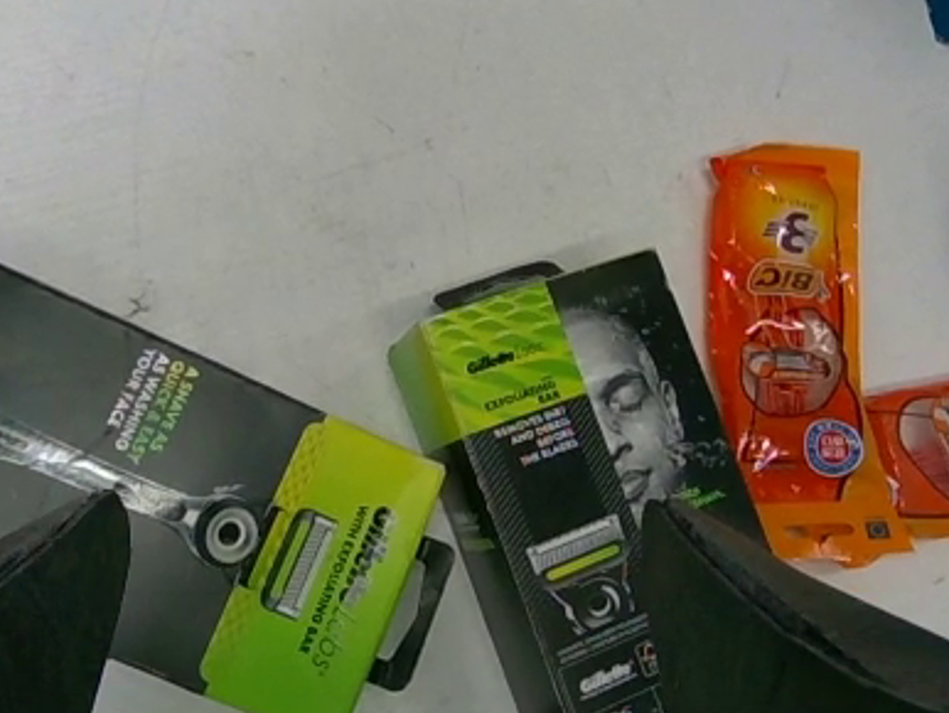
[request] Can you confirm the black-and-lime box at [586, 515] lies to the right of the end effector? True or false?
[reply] True.
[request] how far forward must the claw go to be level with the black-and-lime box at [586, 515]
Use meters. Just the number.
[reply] 0.101
